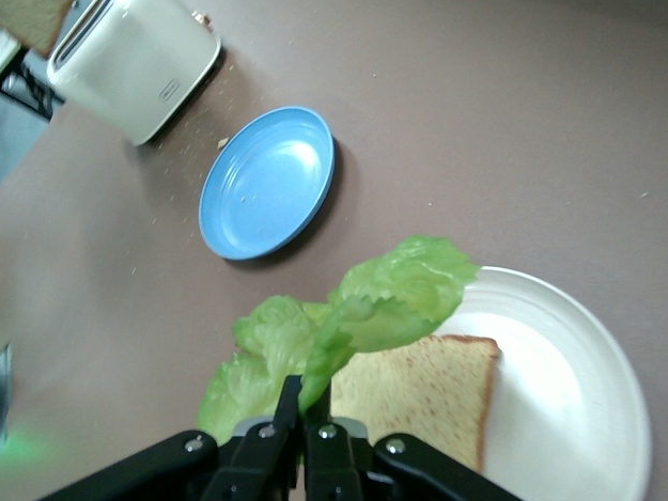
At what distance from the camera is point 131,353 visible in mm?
534

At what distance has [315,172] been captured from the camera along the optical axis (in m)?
0.463

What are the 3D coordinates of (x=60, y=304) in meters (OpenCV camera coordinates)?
(-0.452, 0.090, 0.681)

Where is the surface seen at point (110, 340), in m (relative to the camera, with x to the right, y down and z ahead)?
(-0.308, 0.124, 0.569)

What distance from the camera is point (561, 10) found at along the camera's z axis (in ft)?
1.261

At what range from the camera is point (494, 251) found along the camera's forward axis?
33.3 centimetres

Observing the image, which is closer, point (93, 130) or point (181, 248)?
point (181, 248)

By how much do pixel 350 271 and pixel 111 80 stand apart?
609mm

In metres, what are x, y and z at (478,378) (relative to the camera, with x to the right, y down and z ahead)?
(0.099, 0.088, 0.282)

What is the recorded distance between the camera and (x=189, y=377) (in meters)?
0.463

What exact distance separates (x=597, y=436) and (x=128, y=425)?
478mm

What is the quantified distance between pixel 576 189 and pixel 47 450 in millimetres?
695

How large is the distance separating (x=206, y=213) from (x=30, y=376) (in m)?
0.422

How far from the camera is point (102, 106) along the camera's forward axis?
25.43 inches

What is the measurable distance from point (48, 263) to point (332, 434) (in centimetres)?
83.8

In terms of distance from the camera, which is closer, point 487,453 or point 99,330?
point 487,453

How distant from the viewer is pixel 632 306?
0.887 ft

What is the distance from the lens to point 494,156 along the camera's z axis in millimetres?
365

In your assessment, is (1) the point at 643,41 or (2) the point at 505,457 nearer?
(2) the point at 505,457

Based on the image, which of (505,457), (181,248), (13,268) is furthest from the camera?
(13,268)

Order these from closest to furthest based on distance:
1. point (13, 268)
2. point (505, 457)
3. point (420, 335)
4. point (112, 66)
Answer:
1. point (420, 335)
2. point (505, 457)
3. point (112, 66)
4. point (13, 268)

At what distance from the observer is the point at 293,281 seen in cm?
43.4

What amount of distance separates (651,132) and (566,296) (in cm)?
14.8
